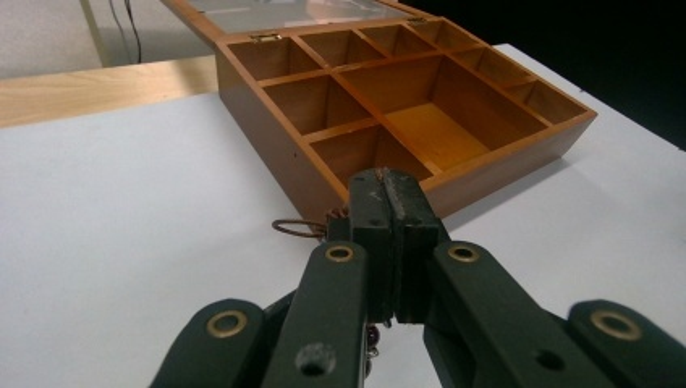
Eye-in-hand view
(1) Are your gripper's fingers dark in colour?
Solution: Yes, they are.
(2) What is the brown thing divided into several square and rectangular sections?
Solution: It is a wooden box with compartments.
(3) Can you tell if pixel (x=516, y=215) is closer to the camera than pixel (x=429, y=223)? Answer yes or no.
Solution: No.
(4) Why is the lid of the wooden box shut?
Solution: It isn't shut; the lid is open.
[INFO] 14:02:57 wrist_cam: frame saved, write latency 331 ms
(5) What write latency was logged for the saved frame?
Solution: 331 ms
